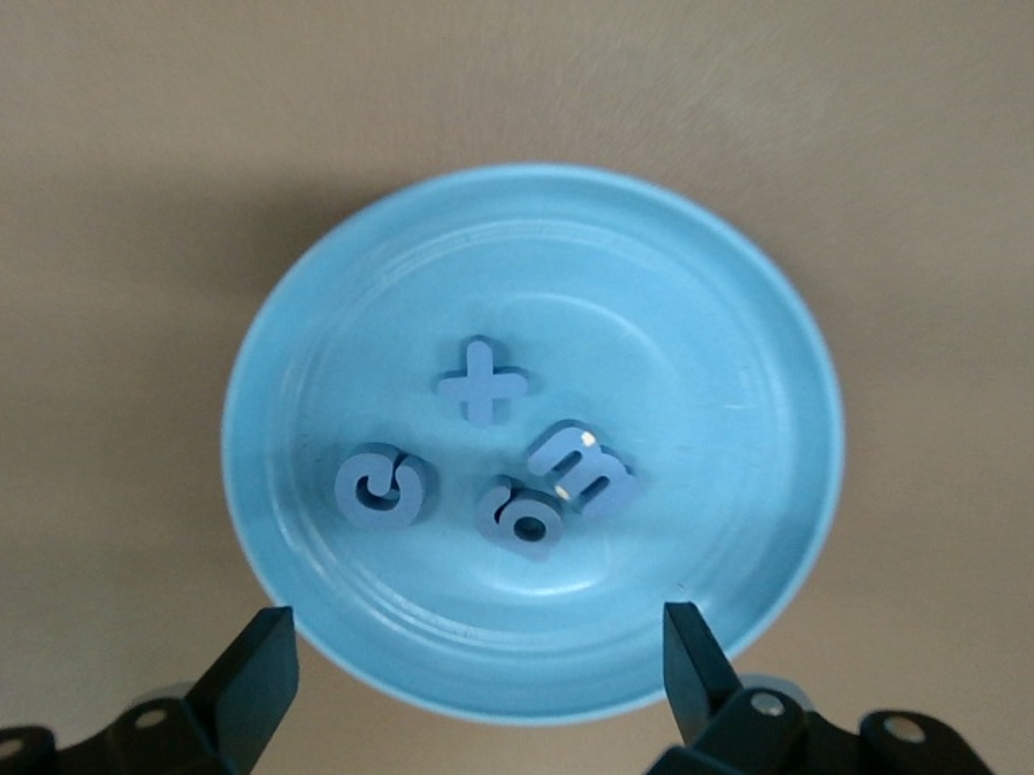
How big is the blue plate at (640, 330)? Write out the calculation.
Physical span ≈ 19.3 cm
Opposite edges: (223, 444), (842, 444)
Apparent span = 842 - 223 = 619 px
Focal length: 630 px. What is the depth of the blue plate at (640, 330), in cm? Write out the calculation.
Depth = focal length · physical span / apparent span = 630 · 19.3 / 619 = 19.6 cm
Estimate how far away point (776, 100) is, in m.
0.187
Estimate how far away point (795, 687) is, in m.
0.257
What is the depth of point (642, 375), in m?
0.210
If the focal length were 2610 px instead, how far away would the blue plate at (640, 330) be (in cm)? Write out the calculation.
Depth = focal length · physical span / apparent span = 2610 · 19.3 / 619 = 81.4 cm
